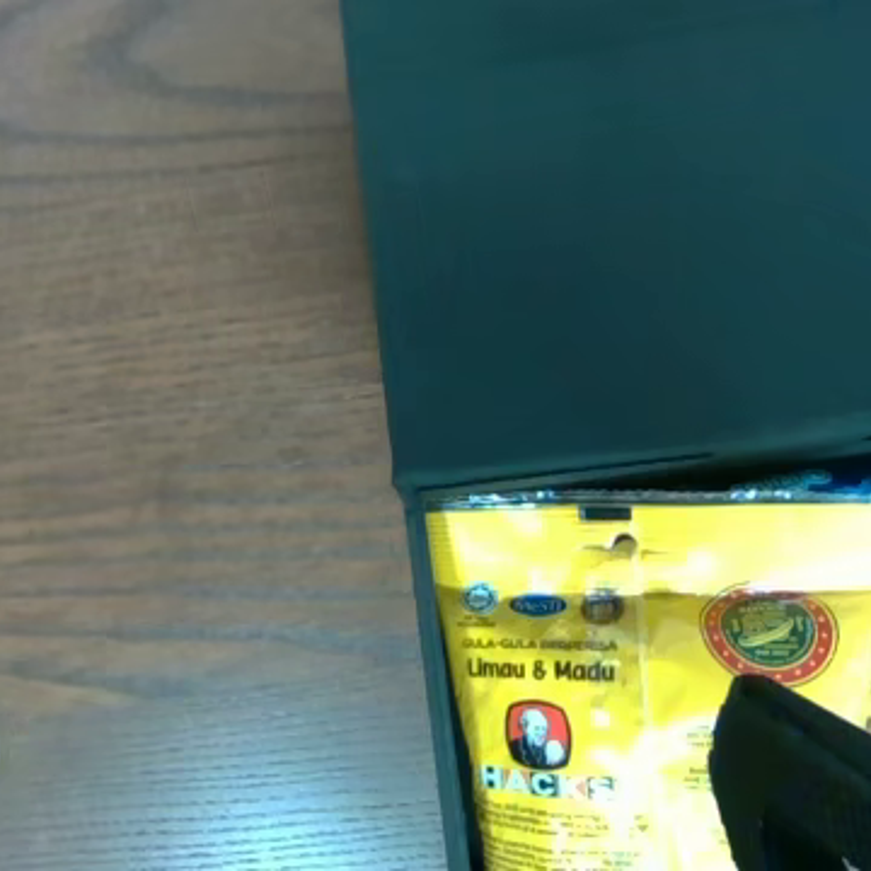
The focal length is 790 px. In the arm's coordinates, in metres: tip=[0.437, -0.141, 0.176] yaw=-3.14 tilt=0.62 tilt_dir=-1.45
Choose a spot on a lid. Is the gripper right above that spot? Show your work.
Lid: at (734, 245)
Spot straight below the gripper: (384, 618)
Offset right in the picture ≈ 0.104 m
Offset up in the picture ≈ 0.112 m
Picture right, in the arm's axes = (cos(yaw), sin(yaw)) = (cos(-3.14), sin(-3.14)) = (-1.000, -0.002)
Picture up, in the arm's axes = (-sin(yaw), cos(yaw)) = (0.002, -1.000)
Move = offset right * picture right + offset up * picture up = 0.104 * (-1.000, -0.002) + 0.112 * (0.002, -1.000) = (-0.104, -0.112) m
Goal = tip + move = (0.437, -0.141) + (-0.104, -0.112) = (0.333, -0.253) m
Length of the move = sqrt((-0.104)^2 + (-0.112)^2) = 0.153 m
Lined up (within 0.02 m)? 0.153 >= 0.02, so no
